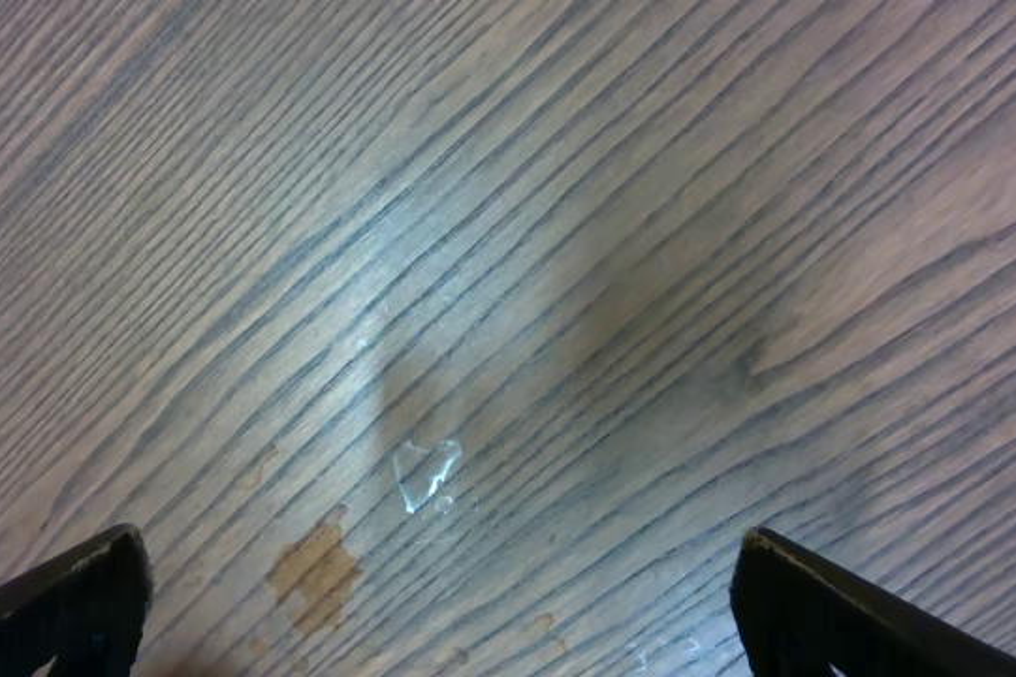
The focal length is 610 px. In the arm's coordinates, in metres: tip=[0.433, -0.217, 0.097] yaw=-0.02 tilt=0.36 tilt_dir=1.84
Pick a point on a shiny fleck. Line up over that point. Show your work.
Shiny fleck: pixel (429, 469)
Where the gripper would land: (474, 418)
Error right in the picture ≈ -0.014 m
Error up in the picture ≈ -0.017 m
Picture right, in the arm's axes = (cos(yaw), sin(yaw)) = (cos(-0.02), sin(-0.02)) = (1.000, -0.020)
Picture up, in the arm's axes = (-sin(yaw), cos(yaw)) = (0.020, 1.000)
Move = error right × picture right + error up × picture up = -0.014 × (1.000, -0.020) + (-0.017) × (0.020, 1.000) = (-0.014, -0.017) m
New position = tip + move = (0.433, -0.217) + (-0.014, -0.017) = (0.419, -0.234) m
Length of the move = √((-0.014)² + (-0.017)²) = 0.022 m
Already lined up (within 0.02 m)? 0.022 ≥ 0.02, so no
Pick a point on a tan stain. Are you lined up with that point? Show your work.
Tan stain: pixel (313, 568)
Where the gripper would land: (474, 418)
Error right in the picture ≈ -0.054 m
Error up in the picture ≈ -0.054 m
Picture right, in the arm's axes = (cos(yaw), sin(yaw)) = (cos(-0.02), sin(-0.02)) = (1.000, -0.020)
Picture up, in the arm's axes = (-sin(yaw), cos(yaw)) = (0.020, 1.000)
Move = error right × picture right + error up × picture up = -0.054 × (1.000, -0.020) + (-0.054) × (0.020, 1.000) = (-0.055, -0.053) m
New position = tip + move = (0.433, -0.217) + (-0.055, -0.053) = (0.378, -0.270) m
Length of the move = √((-0.055)² + (-0.053)²) = 0.076 m
Lined up (within 0.02 m)? 0.076 ≥ 0.02, so no
